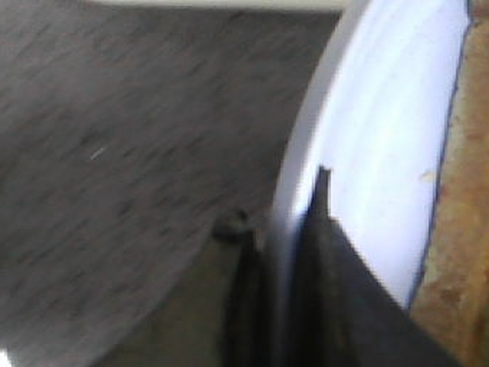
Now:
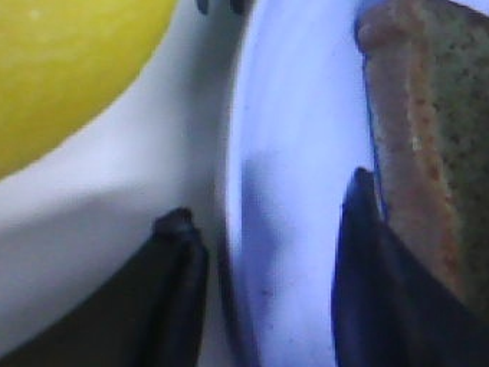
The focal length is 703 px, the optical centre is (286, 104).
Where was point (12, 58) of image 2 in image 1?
out of view
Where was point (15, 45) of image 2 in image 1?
out of view
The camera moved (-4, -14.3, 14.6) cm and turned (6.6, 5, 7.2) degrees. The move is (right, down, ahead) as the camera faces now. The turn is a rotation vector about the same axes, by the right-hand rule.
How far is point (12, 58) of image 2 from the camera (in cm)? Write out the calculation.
Match in image 1: out of view, so can't triangulate
Estimated depth ≈ 9.8 cm
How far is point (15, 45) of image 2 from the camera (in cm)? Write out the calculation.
Match in image 1: out of view, so can't triangulate
Estimated depth ≈ 9.8 cm
